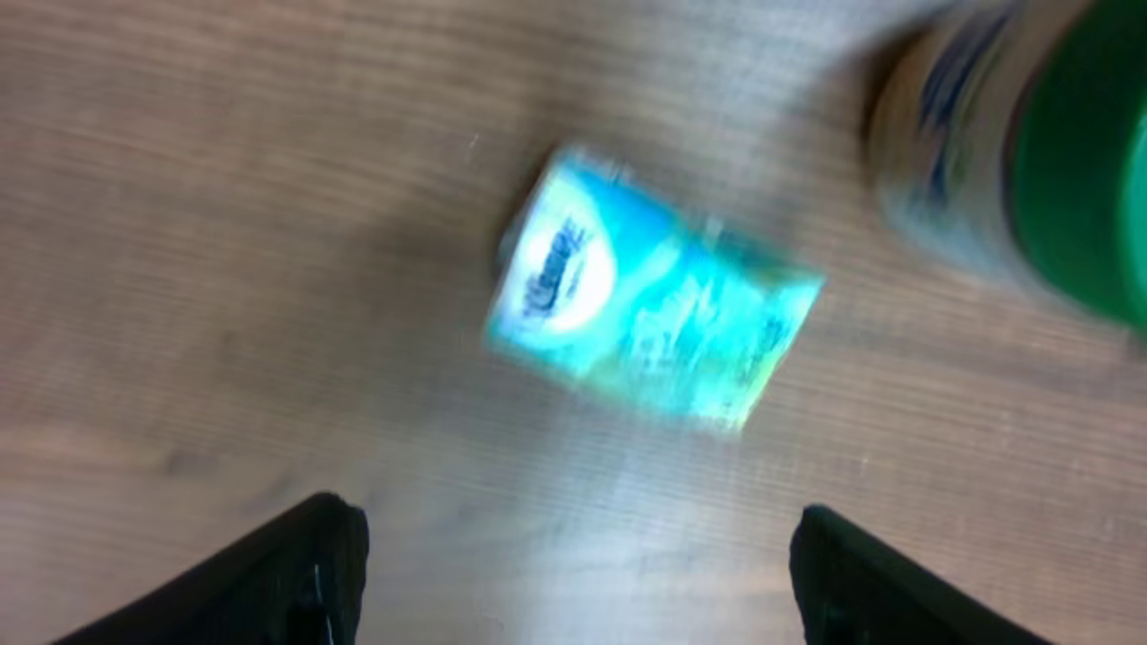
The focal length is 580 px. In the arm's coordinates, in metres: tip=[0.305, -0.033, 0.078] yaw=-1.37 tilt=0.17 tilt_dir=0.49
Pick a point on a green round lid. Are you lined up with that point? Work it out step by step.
Green round lid: at (1081, 137)
Where the gripper would land: (584, 383)
Gap right in the image ≈ 0.073 m
Gap up in the image ≈ 0.063 m
Image right, in the arm's axes = (cos(yaw), sin(yaw)) = (cos(-1.37), sin(-1.37)) = (0.199, -0.980)
Image up, in the arm's axes = (-sin(yaw), cos(yaw)) = (0.980, 0.199)
Move = gap right × image right + gap up × image up = 0.073 × (0.199, -0.980) + 0.063 × (0.980, 0.199) = (0.076, -0.059) m
Goal = tip + move = (0.305, -0.033) + (0.076, -0.059) = (0.381, -0.092) m
Distance to move = √(0.076² + (-0.059)²) = 0.096 m
Lined up (within 0.02 m)? 0.096 ≥ 0.02, so no
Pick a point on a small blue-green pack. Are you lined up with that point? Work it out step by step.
Small blue-green pack: at (651, 307)
Where the gripper would land: (584, 383)
Gap right in the image ≈ 0.017 m
Gap up in the image ≈ 0.022 m
Image right, in the arm's axes = (cos(yaw), sin(yaw)) = (cos(-1.37), sin(-1.37)) = (0.199, -0.980)
Image up, in the arm's axes = (-sin(yaw), cos(yaw)) = (0.980, 0.199)
Move = gap right × image right + gap up × image up = 0.017 × (0.199, -0.980) + 0.022 × (0.980, 0.199) = (0.025, -0.012) m
Goal = tip + move = (0.305, -0.033) + (0.025, -0.012) = (0.330, -0.045) m
Distance to move = √(0.025² + (-0.012)²) = 0.028 m
Lined up (within 0.02 m)? 0.028 ≥ 0.02, so no
